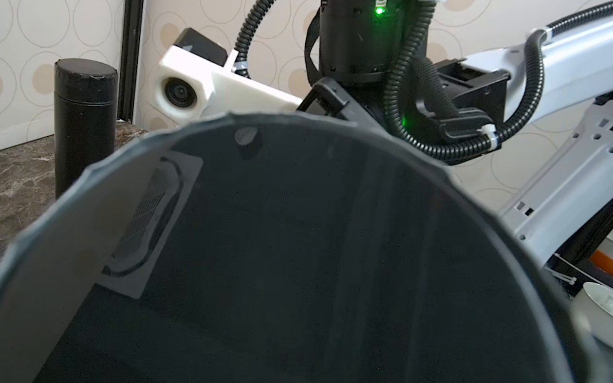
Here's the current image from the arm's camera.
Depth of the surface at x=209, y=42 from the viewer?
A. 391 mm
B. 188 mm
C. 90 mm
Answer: B
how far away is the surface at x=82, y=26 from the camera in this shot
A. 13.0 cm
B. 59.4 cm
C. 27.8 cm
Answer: B
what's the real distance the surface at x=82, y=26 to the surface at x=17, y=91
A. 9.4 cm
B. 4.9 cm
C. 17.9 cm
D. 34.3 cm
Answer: C
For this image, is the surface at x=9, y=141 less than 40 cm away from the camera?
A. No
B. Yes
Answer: A
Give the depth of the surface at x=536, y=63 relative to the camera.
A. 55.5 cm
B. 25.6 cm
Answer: B
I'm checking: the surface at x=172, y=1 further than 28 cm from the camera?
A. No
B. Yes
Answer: B
